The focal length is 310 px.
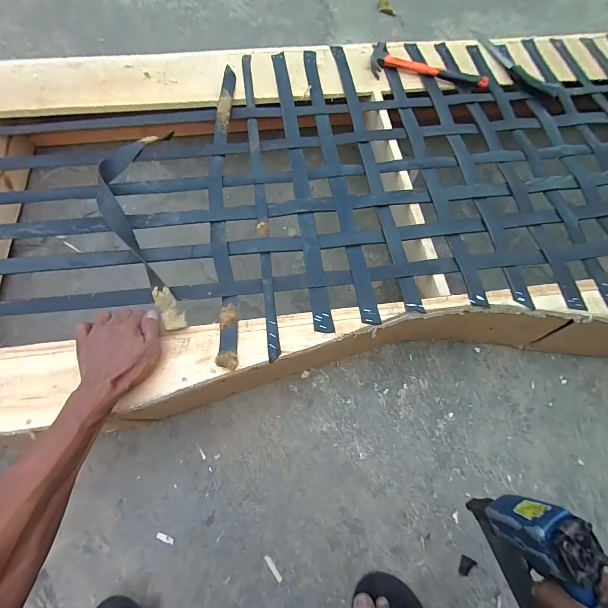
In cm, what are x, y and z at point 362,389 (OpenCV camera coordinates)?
(10.9, 16.1, 58.0)

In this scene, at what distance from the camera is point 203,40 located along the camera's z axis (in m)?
0.973

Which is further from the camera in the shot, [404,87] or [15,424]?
[404,87]

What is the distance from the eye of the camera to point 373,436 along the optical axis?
1.815 ft

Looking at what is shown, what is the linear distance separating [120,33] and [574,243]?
138.0cm

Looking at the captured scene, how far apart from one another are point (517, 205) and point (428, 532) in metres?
0.576

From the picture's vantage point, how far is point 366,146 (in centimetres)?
60.8

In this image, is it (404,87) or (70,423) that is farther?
(404,87)

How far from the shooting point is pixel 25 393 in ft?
1.369

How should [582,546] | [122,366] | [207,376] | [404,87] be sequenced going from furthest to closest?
1. [404,87]
2. [207,376]
3. [122,366]
4. [582,546]

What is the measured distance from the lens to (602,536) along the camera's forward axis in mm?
511

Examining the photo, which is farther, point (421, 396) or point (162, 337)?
point (421, 396)

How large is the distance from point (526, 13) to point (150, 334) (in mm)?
1587

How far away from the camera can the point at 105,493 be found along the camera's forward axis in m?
0.514

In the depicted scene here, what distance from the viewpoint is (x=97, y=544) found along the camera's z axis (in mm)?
488

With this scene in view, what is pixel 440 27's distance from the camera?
1.060m

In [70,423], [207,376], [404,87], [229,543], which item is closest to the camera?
[70,423]

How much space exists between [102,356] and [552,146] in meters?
0.886

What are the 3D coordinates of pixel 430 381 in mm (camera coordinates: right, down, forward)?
(243, 149, 595)

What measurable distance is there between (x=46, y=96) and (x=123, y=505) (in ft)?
2.645

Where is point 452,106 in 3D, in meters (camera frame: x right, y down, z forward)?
(0.314, -0.418, 0.655)

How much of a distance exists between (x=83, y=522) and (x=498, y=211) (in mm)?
870

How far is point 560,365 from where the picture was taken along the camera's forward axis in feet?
1.977
